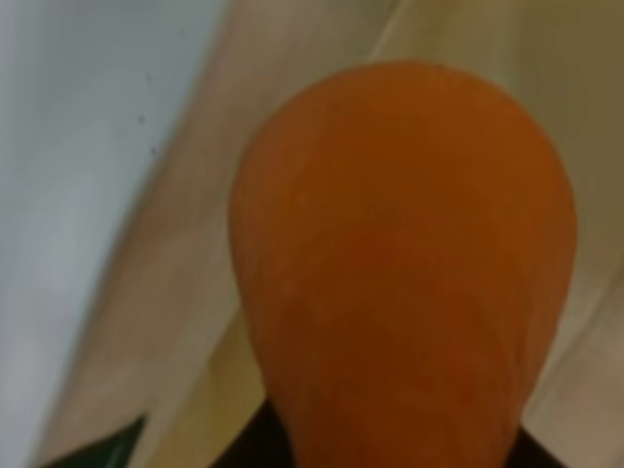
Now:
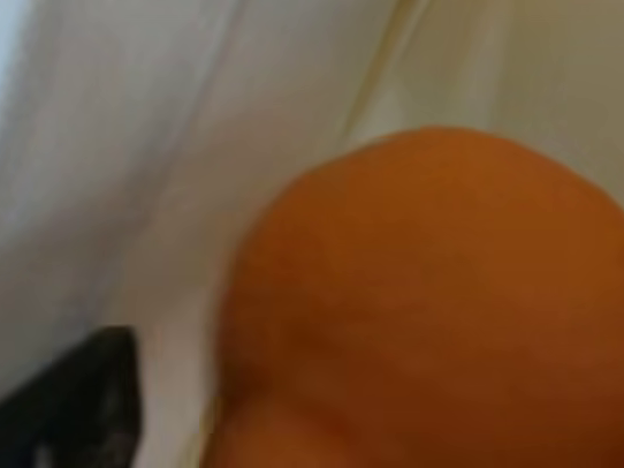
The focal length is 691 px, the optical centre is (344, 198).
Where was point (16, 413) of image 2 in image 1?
on the gripper
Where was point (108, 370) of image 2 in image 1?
on the gripper
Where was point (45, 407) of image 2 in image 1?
on the gripper
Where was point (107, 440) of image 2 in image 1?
on the gripper
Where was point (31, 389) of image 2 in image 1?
on the gripper
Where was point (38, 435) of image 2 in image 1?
on the gripper
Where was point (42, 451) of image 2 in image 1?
on the gripper
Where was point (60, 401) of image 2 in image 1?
on the gripper
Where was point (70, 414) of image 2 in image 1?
on the gripper
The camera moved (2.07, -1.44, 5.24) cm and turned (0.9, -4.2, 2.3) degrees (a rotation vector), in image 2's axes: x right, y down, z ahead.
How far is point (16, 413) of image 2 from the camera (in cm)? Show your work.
Match in image 1: it moves with the camera, so can't triangulate
Estimated depth ≈ 9.0 cm
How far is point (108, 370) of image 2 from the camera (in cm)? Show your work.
Match in image 1: it moves with the camera, so can't triangulate
Estimated depth ≈ 11.8 cm
